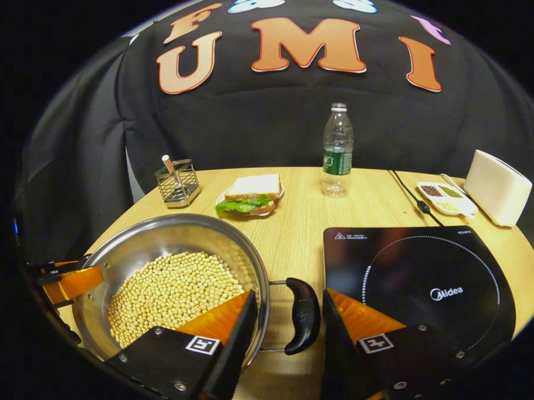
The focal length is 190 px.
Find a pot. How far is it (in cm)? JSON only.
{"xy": [172, 233], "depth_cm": 24.2}
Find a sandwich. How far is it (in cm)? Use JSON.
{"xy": [251, 197], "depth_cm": 38.5}
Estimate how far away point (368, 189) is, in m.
0.444
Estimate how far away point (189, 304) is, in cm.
17.9
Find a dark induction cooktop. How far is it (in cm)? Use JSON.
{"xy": [420, 273], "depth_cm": 16.8}
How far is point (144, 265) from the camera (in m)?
0.219
